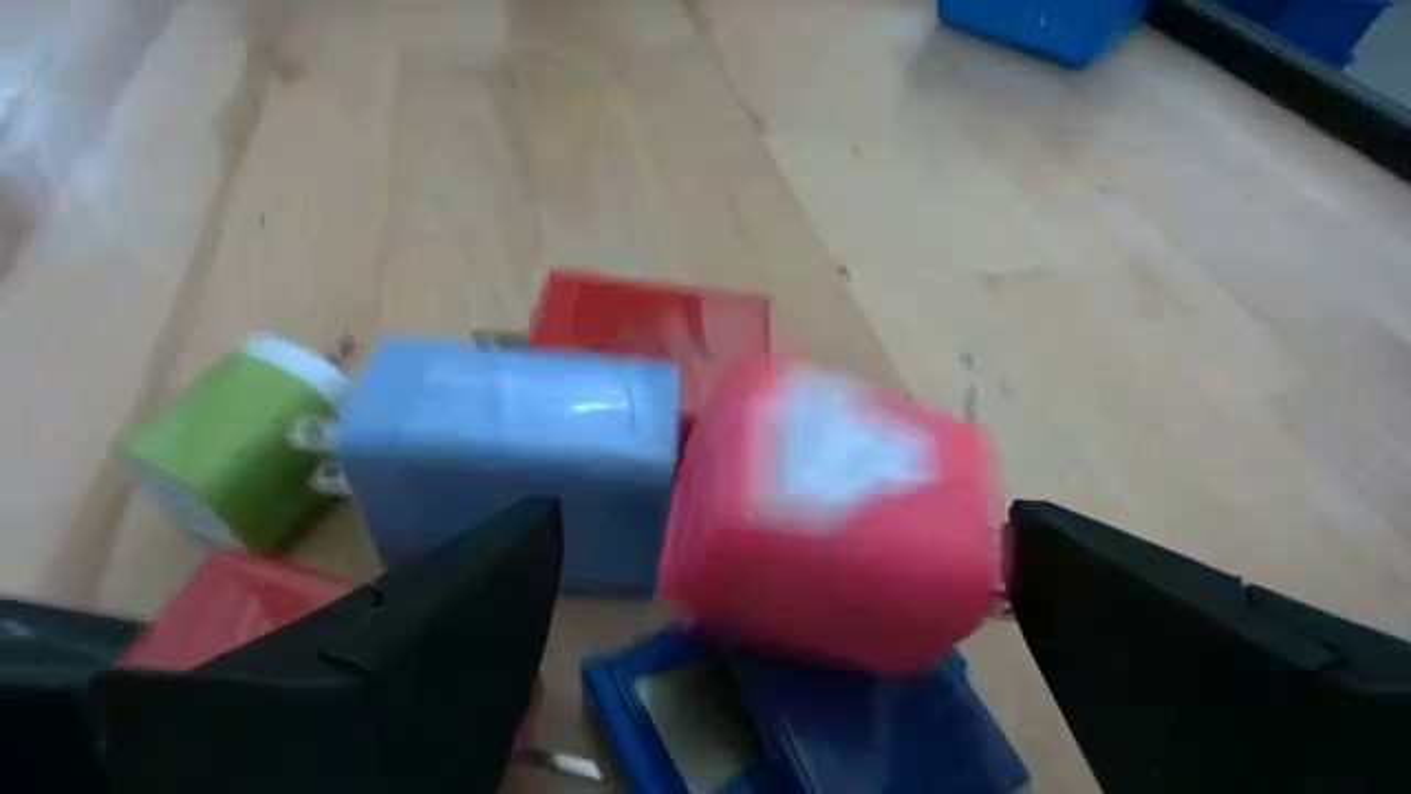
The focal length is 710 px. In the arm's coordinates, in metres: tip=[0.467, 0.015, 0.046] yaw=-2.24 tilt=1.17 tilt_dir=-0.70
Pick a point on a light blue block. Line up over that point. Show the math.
Light blue block: at (512, 451)
Spot straight below the gripper: (777, 522)
Error right in the image ≈ -0.043 m
Error up in the image ≈ 0.012 m
Image right, in the arm's axes = (cos(yaw), sin(yaw)) = (cos(-2.24), sin(-2.24)) = (-0.620, -0.784)
Image up, in the arm's axes = (-sin(yaw), cos(yaw)) = (0.784, -0.620)
Move = error right × image right + error up × image up = -0.043 × (-0.620, -0.784) + 0.012 × (0.784, -0.620) = (0.036, 0.026) m
Target = tip + move = (0.467, 0.015) + (0.036, 0.026) = (0.503, 0.041) m
Distance to move = √(0.036² + 0.026²) = 0.044 m
Lined up already (within 0.02 m)? 0.044 ≥ 0.02, so no
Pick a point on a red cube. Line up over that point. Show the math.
Red cube: at (827, 541)
Spot straight below the gripper: (777, 522)
Error right in the image ≈ 0.003 m
Error up in the image ≈ -0.015 m
Image right, in the arm's axes = (cos(yaw), sin(yaw)) = (cos(-2.24), sin(-2.24)) = (-0.620, -0.784)
Image up, in the arm's axes = (-sin(yaw), cos(yaw)) = (0.784, -0.620)
Move = error right × image right + error up × image up = 0.003 × (-0.620, -0.784) + (-0.015) × (0.784, -0.620) = (-0.014, 0.007) m
Target = tip + move = (0.467, 0.015) + (-0.014, 0.007) = (0.453, 0.022) m
Distance to move = √((-0.014)² + 0.007²) = 0.016 m
Lined up already (within 0.02 m)? 0.016 < 0.02, so yes
